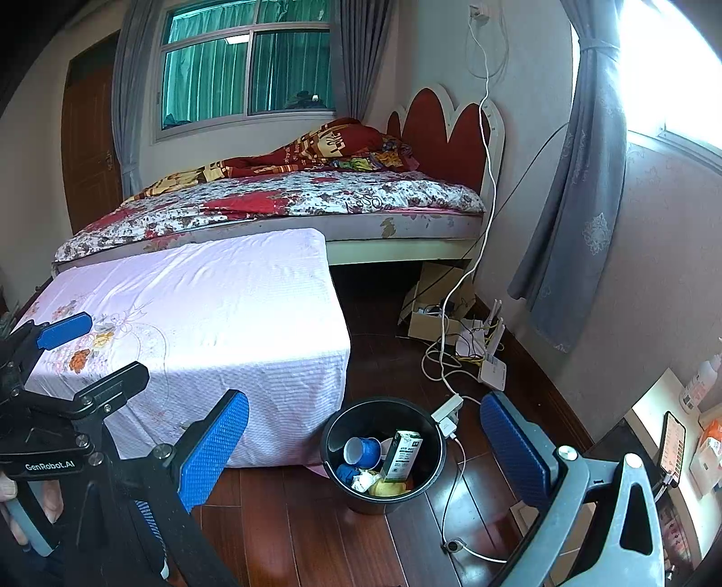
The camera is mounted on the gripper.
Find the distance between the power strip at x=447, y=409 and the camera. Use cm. 75.5
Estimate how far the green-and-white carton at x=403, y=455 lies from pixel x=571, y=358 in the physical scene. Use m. 0.657
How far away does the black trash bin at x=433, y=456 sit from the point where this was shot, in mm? 495
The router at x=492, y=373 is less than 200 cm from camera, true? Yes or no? Yes
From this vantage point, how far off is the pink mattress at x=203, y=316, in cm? 46.5
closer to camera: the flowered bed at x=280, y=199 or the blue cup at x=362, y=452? blue cup
